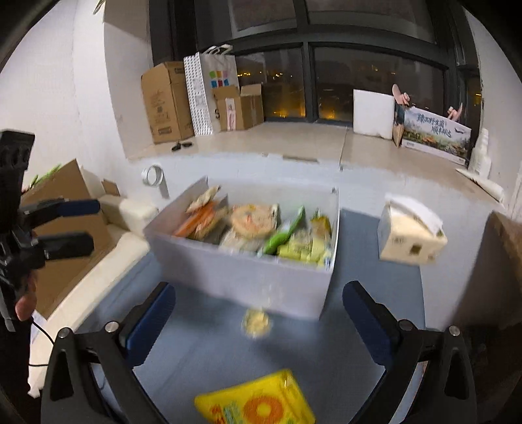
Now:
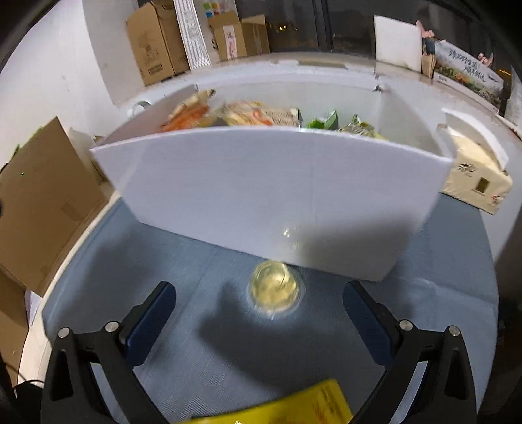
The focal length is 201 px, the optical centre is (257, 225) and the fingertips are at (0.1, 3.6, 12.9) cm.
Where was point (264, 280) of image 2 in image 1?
[251, 319]
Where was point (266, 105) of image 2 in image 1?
[256, 207]
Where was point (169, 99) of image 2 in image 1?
[188, 192]
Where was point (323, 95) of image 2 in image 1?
[296, 194]
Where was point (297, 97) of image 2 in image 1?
[277, 195]
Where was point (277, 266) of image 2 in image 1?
[258, 311]
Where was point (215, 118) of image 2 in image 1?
[222, 218]
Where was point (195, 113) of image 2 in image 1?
[207, 209]
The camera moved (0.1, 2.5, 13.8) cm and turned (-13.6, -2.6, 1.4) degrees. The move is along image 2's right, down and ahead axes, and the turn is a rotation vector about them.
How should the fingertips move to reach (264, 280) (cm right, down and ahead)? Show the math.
Same point in image 1: (251, 319)
Lens distortion: too large to triangulate
Estimated depth: about 12.9 cm
Right of the camera = (x - centre x) * depth / focal length = (264 - 257) * 12.9 / 201 = 0.4 cm
Down from the camera = (y - centre y) * depth / focal length = (280 - 225) * 12.9 / 201 = 3.5 cm
Offset = (right, down, depth) - fingertips = (0.4, 3.5, 12.9) - (0.1, 3.6, 12.9) = (0.3, -0.1, 0.0) cm
If I closed now, would that point be between the fingertips? yes
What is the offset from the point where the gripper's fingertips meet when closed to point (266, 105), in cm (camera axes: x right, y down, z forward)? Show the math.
Same point in image 1: (256, 207)
Lens distortion: too large to triangulate
Estimated depth: about 25.2 cm
Right of the camera: about 1.3 cm
Down from the camera: about -17.3 cm
Offset = (right, down, depth) - fingertips = (1.3, -17.3, 25.2) - (0.1, 3.6, 12.9) = (1.2, -20.9, 12.3) cm
If I closed now, would that point be between the fingertips? no
